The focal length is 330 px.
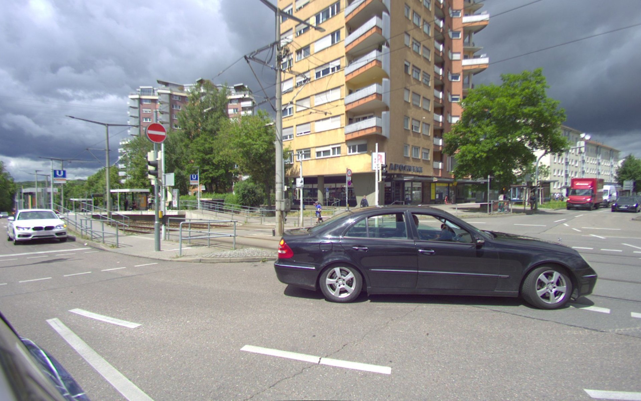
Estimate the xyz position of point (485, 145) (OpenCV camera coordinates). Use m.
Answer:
(12.61, -3.91, 24.72)

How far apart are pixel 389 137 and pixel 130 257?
85.5ft

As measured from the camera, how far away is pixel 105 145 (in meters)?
33.3

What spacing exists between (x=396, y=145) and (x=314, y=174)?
9.03m

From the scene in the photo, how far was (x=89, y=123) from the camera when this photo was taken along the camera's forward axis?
32.3 m

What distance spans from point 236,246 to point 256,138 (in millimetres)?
28156

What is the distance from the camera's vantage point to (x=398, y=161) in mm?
33040

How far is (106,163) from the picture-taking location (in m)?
33.3

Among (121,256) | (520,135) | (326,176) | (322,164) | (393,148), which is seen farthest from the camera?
(326,176)

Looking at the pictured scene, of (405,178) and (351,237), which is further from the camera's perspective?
(405,178)

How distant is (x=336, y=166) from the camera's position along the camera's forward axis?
110 feet

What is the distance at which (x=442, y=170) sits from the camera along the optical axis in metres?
41.3

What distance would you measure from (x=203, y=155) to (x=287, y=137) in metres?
28.9

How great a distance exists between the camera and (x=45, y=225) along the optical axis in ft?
46.0

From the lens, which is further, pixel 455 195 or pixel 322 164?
pixel 455 195

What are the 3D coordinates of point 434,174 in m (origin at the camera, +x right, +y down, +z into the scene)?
(14.17, -2.82, 39.61)

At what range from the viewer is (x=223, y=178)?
6447 centimetres

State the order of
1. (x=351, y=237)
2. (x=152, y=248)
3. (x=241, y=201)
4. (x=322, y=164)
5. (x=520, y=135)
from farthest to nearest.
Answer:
(x=241, y=201)
(x=322, y=164)
(x=520, y=135)
(x=152, y=248)
(x=351, y=237)

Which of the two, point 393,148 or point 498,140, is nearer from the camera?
point 498,140

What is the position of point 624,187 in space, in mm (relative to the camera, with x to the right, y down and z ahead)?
(61458, -2289, 66263)

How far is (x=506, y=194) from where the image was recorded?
46.4 metres

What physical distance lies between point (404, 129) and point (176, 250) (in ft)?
93.6

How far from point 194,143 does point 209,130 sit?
399 cm
